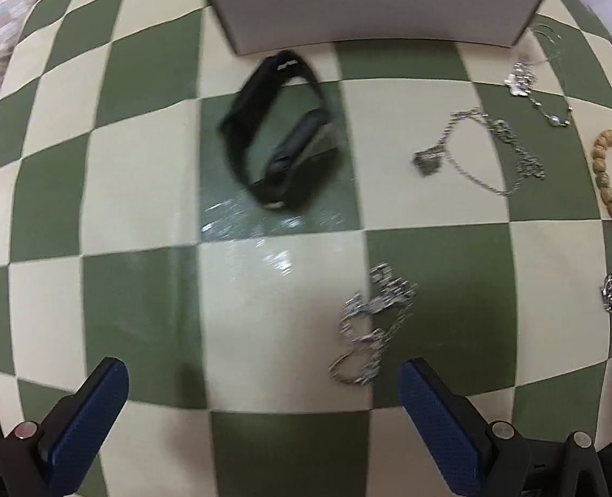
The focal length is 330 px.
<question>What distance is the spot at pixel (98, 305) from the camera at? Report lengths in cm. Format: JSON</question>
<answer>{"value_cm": 14.7}</answer>
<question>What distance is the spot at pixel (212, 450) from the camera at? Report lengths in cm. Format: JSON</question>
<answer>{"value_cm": 13.3}</answer>
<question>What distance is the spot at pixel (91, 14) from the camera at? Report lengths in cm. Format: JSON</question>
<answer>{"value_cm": 18.2}</answer>
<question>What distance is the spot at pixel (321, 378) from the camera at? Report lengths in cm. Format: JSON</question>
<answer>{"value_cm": 13.6}</answer>
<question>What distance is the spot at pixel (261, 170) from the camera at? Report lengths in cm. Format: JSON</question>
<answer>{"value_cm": 15.0}</answer>
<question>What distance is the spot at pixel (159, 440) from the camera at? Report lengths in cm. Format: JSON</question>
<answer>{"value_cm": 13.5}</answer>
